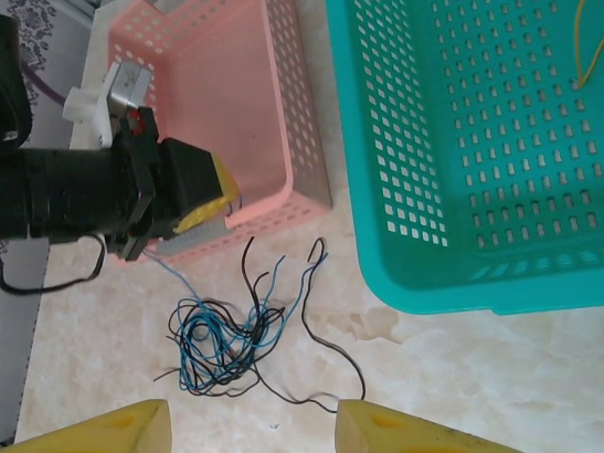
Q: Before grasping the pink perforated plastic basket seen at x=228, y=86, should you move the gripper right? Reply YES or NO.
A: NO.
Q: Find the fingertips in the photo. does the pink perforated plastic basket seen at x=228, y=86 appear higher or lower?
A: Higher.
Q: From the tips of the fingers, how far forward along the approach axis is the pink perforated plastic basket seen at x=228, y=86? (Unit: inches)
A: 17.2
